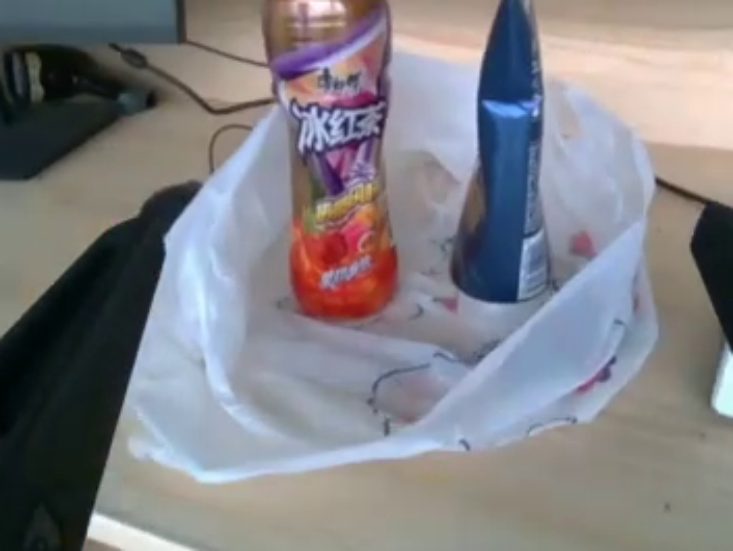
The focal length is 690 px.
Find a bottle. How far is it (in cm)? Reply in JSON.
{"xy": [329, 17], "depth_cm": 31.5}
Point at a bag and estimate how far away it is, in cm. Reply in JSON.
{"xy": [273, 391], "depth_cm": 32.5}
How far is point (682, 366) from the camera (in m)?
0.361
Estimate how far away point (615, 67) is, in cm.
60.8
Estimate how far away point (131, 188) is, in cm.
58.3
